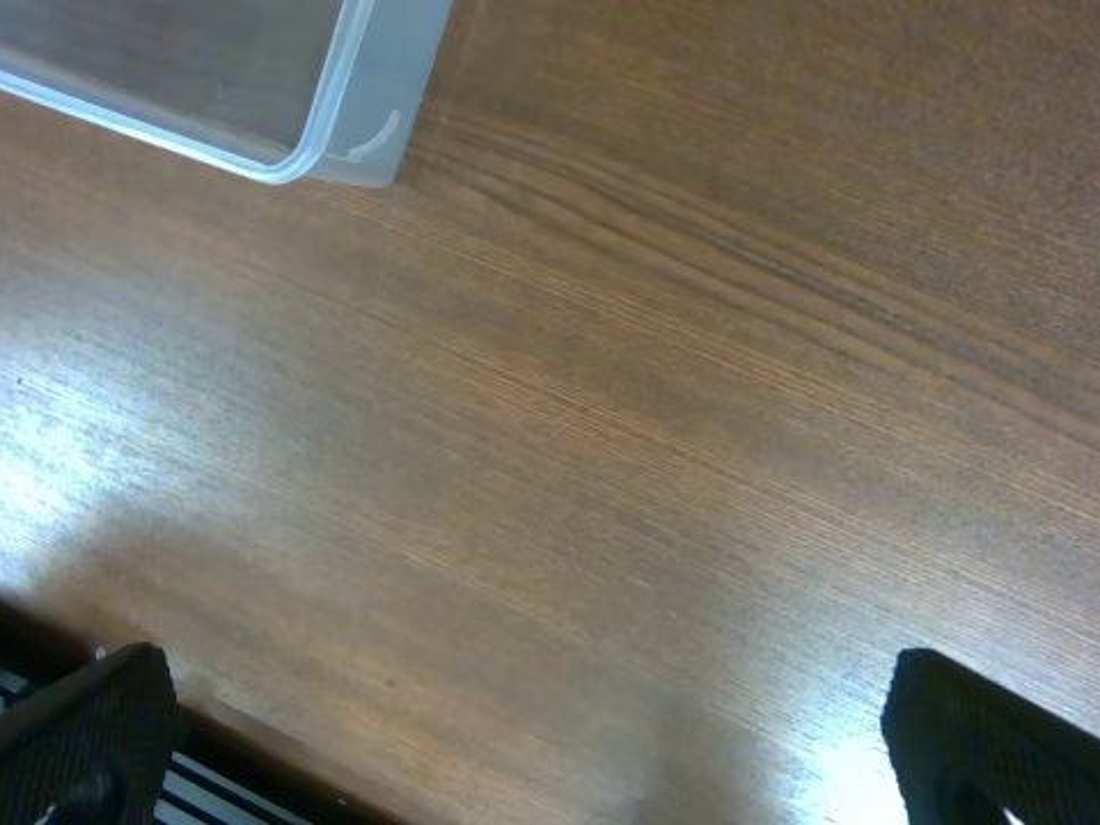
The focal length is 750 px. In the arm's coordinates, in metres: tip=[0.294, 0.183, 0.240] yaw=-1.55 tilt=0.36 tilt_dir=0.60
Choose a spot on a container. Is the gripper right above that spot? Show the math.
Container: at (271, 88)
Going straight down, the gripper lands at: (638, 420)
Error right in the image ≈ -0.176 m
Error up in the image ≈ 0.155 m
Image right, in the arm's axes = (cos(yaw), sin(yaw)) = (cos(-1.55), sin(-1.55)) = (0.021, -1.000)
Image up, in the arm's axes = (-sin(yaw), cos(yaw)) = (1.000, 0.021)
Move = error right × image right + error up × image up = -0.176 × (0.021, -1.000) + 0.155 × (1.000, 0.021) = (0.151, 0.179) m
New position = tip + move = (0.294, 0.183) + (0.151, 0.179) = (0.445, 0.362) m
Length of the move = √(0.151² + 0.179²) = 0.234 m
Lined up (within 0.02 m)? 0.234 ≥ 0.02, so no
